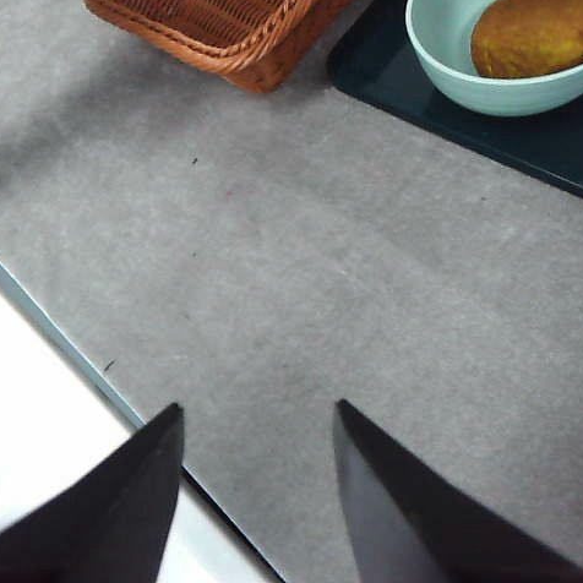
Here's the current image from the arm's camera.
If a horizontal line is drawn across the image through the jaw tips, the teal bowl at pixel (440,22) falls above it.
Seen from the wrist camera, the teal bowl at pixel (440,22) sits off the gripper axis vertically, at 100 mm up.
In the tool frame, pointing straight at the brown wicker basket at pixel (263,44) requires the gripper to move up.
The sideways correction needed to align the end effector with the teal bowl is 109 mm to the right.
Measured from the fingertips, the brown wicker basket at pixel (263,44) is 281 mm away.
